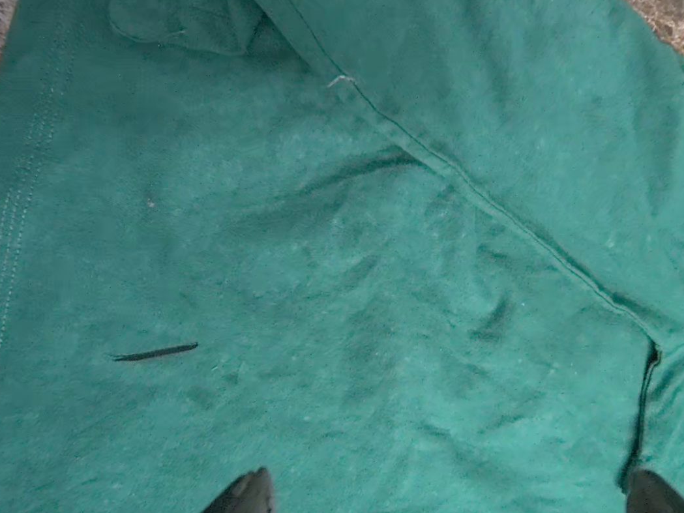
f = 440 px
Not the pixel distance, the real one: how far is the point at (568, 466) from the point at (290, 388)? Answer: Around 16.7 cm, point to point.
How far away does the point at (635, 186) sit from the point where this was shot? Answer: Looks like 22.4 cm.
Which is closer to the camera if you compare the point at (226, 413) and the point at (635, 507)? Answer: The point at (635, 507) is in front.
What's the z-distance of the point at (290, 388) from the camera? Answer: About 22.5 cm.
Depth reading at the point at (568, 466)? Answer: I'd say 24.1 cm.
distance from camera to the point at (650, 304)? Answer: About 23.1 cm from the camera.
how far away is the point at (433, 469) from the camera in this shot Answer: Depth: 23.5 cm.
